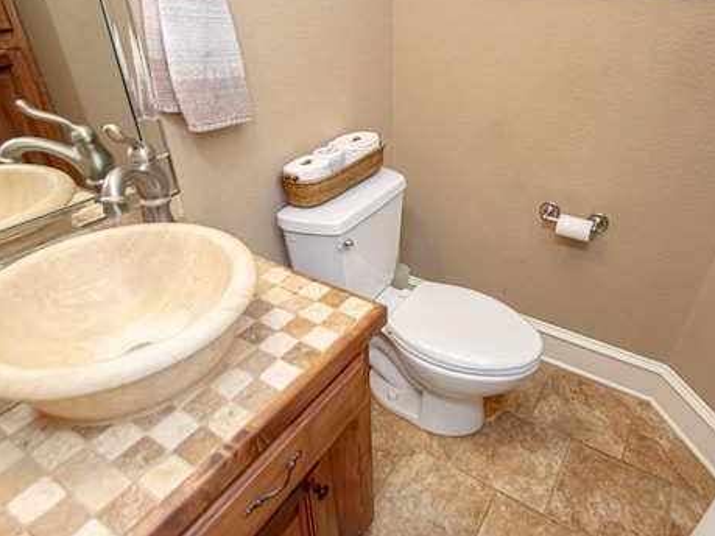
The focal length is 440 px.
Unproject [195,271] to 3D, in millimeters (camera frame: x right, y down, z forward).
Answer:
(-285, 7, 818)

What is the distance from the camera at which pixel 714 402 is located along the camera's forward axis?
51.3 inches

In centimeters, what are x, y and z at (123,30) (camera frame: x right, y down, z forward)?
(-45, -46, 91)

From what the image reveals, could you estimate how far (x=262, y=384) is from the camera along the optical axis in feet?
2.20

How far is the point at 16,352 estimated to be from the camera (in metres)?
0.67

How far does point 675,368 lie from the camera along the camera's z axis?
1.46 meters

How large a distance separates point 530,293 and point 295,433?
1.27 meters

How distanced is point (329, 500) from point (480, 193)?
1.16 m

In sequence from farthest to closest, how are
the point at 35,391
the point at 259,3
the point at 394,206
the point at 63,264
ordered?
the point at 394,206
the point at 259,3
the point at 63,264
the point at 35,391

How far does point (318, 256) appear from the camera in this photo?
49.4 inches

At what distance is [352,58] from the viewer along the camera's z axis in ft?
4.60

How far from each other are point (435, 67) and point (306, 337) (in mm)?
1168

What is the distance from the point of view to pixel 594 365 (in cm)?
166

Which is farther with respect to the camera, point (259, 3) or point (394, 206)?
point (394, 206)

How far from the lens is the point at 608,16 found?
116 cm

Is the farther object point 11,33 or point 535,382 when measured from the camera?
point 535,382

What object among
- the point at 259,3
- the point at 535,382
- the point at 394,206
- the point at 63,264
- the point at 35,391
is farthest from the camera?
the point at 535,382

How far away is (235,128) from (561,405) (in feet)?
4.74

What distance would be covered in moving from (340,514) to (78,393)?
0.75 m

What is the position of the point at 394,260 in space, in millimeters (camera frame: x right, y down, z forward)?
(134, -24, 1503)

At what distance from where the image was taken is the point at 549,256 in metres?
1.58

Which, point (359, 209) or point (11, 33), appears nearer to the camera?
point (11, 33)

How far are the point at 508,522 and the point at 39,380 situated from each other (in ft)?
4.07
